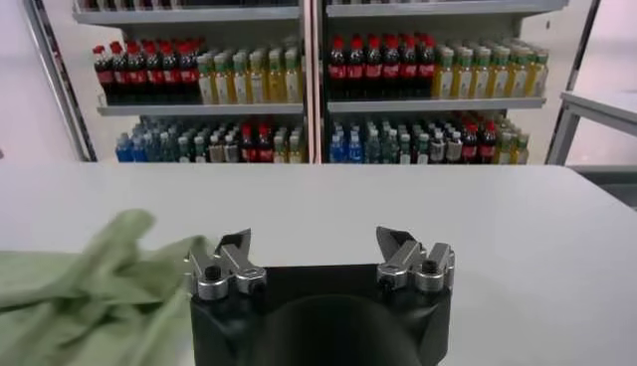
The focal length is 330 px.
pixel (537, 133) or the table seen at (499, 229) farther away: pixel (537, 133)
